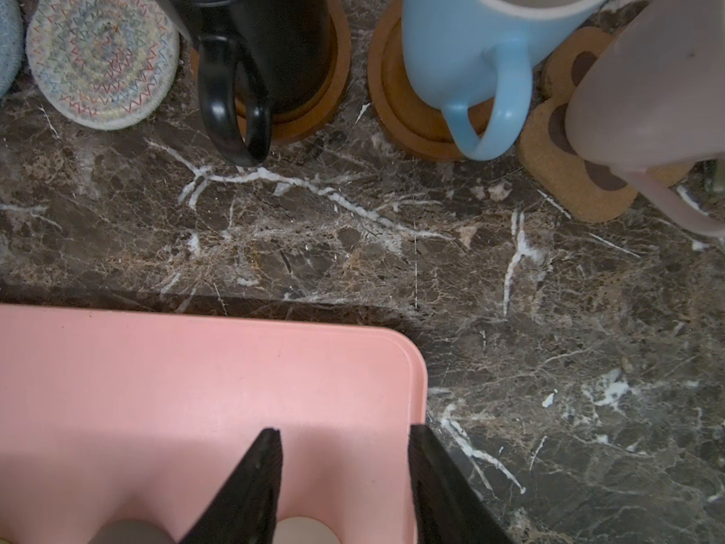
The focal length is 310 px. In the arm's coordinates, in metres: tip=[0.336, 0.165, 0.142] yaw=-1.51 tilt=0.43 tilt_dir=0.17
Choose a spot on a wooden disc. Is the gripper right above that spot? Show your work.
Wooden disc: pixel (411, 121)
Spot straight below the gripper: (351, 338)
Gap right in the picture ≈ 0.042 m
Gap up in the picture ≈ 0.140 m
Picture right, in the arm's axes = (cos(yaw), sin(yaw)) = (cos(-1.51), sin(-1.51)) = (0.061, -0.998)
Picture up, in the arm's axes = (-sin(yaw), cos(yaw)) = (0.998, 0.061)
Move = gap right × picture right + gap up × picture up = 0.042 × (0.061, -0.998) + 0.140 × (0.998, 0.061) = (0.142, -0.033) m
Goal = tip + move = (0.336, 0.165) + (0.142, -0.033) = (0.478, 0.132) m
Length of the move = √(0.142² + (-0.033)²) = 0.146 m
Lined up (within 0.02 m)? 0.146 ≥ 0.02, so no
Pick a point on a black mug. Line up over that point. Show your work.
Black mug: pixel (263, 42)
Spot straight below the gripper: (351, 338)
Gap right in the picture ≈ -0.037 m
Gap up in the picture ≈ 0.146 m
Picture right, in the arm's axes = (cos(yaw), sin(yaw)) = (cos(-1.51), sin(-1.51)) = (0.061, -0.998)
Picture up, in the arm's axes = (-sin(yaw), cos(yaw)) = (0.998, 0.061)
Move = gap right × picture right + gap up × picture up = -0.037 × (0.061, -0.998) + 0.146 × (0.998, 0.061) = (0.143, 0.046) m
Goal = tip + move = (0.336, 0.165) + (0.143, 0.046) = (0.479, 0.211) m
Length of the move = √(0.143² + 0.046²) = 0.150 m
Lined up to begin with (within 0.02 m)? 0.150 ≥ 0.02, so no
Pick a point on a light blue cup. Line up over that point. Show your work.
Light blue cup: pixel (474, 44)
Spot straight below the gripper: (351, 338)
Gap right in the picture ≈ 0.051 m
Gap up in the picture ≈ 0.133 m
Picture right, in the arm's axes = (cos(yaw), sin(yaw)) = (cos(-1.51), sin(-1.51)) = (0.061, -0.998)
Picture up, in the arm's axes = (-sin(yaw), cos(yaw)) = (0.998, 0.061)
Move = gap right × picture right + gap up × picture up = 0.051 × (0.061, -0.998) + 0.133 × (0.998, 0.061) = (0.136, -0.043) m
Goal = tip + move = (0.336, 0.165) + (0.136, -0.043) = (0.472, 0.122) m
Length of the move = √(0.136² + (-0.043)²) = 0.143 m
Lined up to begin with (within 0.02 m)? 0.143 ≥ 0.02, so no
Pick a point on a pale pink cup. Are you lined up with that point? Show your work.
Pale pink cup: pixel (677, 97)
Spot straight below the gripper: (351, 338)
Gap right in the picture ≈ 0.136 m
Gap up in the picture ≈ 0.115 m
Picture right, in the arm's axes = (cos(yaw), sin(yaw)) = (cos(-1.51), sin(-1.51)) = (0.061, -0.998)
Picture up, in the arm's axes = (-sin(yaw), cos(yaw)) = (0.998, 0.061)
Move = gap right × picture right + gap up × picture up = 0.136 × (0.061, -0.998) + 0.115 × (0.998, 0.061) = (0.123, -0.129) m
Goal = tip + move = (0.336, 0.165) + (0.123, -0.129) = (0.459, 0.036) m
Length of the move = √(0.123² + (-0.129)²) = 0.178 m
Lined up (within 0.02 m)? 0.178 ≥ 0.02, so no
